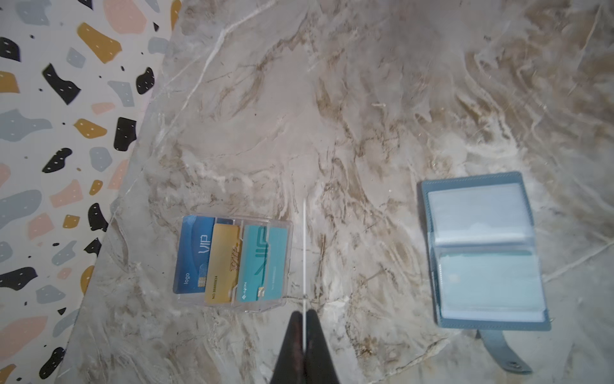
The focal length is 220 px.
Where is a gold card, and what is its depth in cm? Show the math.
Position in the image: (222, 272)
Edges: (209, 262), (238, 266)
Size in the image = sqrt((238 - 209)^2 + (266 - 262)^2) = 29 px
Actual size ≈ 3.4 cm
Distance from the camera = focal length * actual size / size in the image = 220 * 3.4 / 29 = 25.8 cm
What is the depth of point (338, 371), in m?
0.266
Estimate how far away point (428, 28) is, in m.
0.286
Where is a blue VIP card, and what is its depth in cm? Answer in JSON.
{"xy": [197, 227], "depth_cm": 26.4}
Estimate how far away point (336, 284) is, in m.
0.278
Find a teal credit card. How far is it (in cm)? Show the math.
Position in the image: (263, 253)
Edges: (240, 262), (284, 267)
Size in the image = sqrt((284 - 240)^2 + (267 - 262)^2) = 44 px
Actual size ≈ 5.8 cm
Distance from the camera = focal length * actual size / size in the image = 220 * 5.8 / 44 = 29.0 cm
